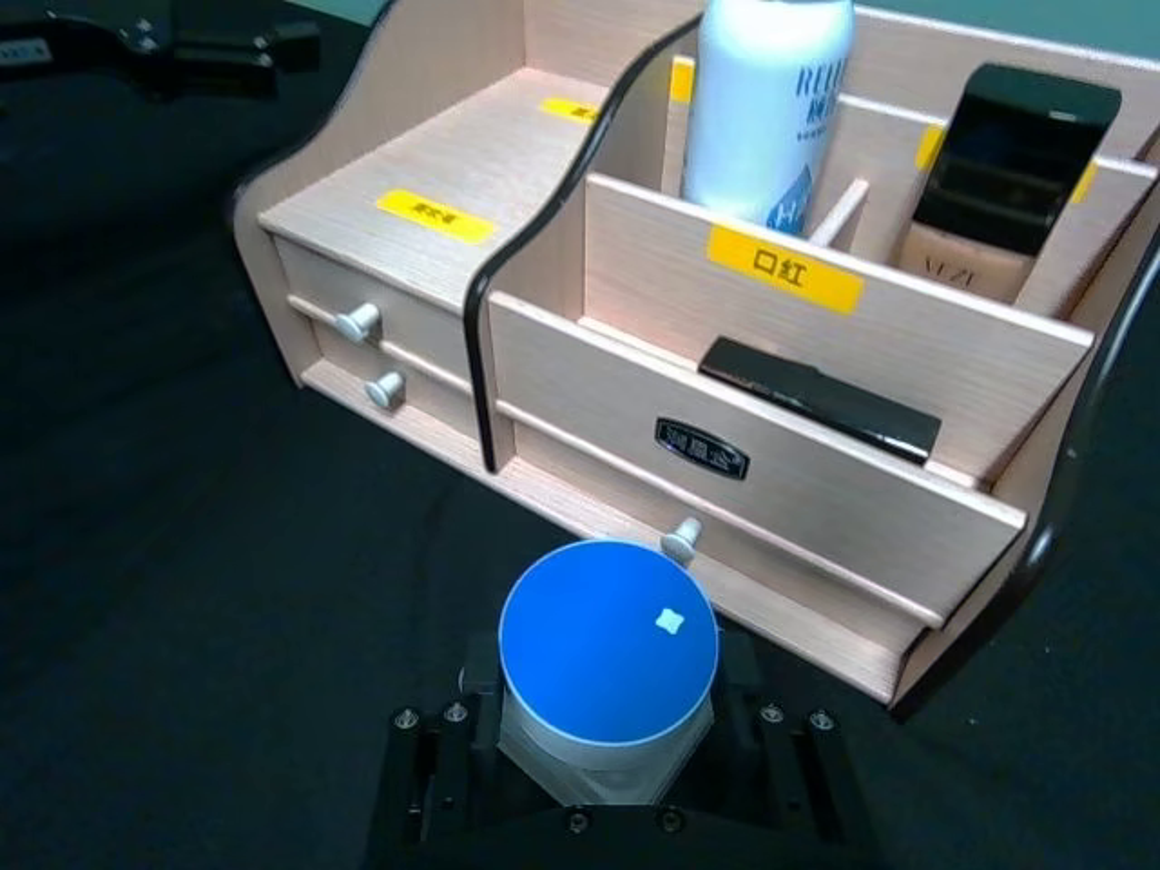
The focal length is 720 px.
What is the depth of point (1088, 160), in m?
0.186
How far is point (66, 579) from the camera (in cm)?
25.5
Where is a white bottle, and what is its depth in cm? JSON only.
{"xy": [771, 64], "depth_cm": 19.2}
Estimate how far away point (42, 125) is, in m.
0.492
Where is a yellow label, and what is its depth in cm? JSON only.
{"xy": [780, 267], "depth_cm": 22.0}
